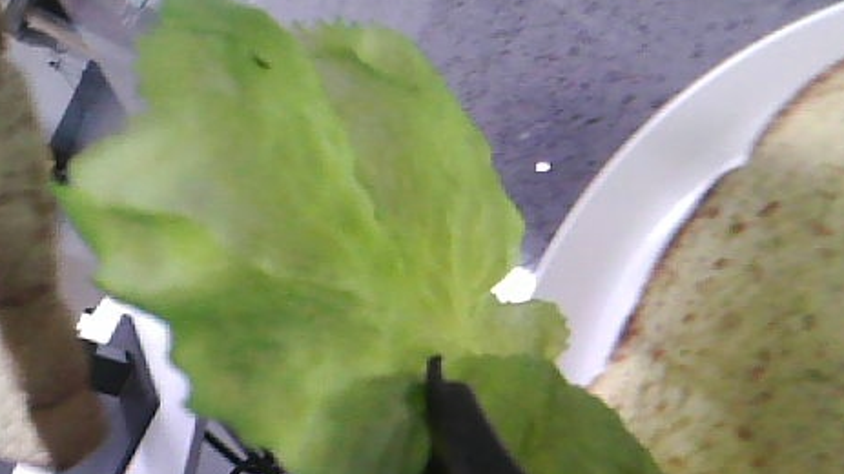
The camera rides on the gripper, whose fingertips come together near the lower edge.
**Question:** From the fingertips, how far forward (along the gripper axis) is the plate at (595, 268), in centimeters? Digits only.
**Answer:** 12.7

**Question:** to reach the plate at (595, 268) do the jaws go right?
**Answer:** yes

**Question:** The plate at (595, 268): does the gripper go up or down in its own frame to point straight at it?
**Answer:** down

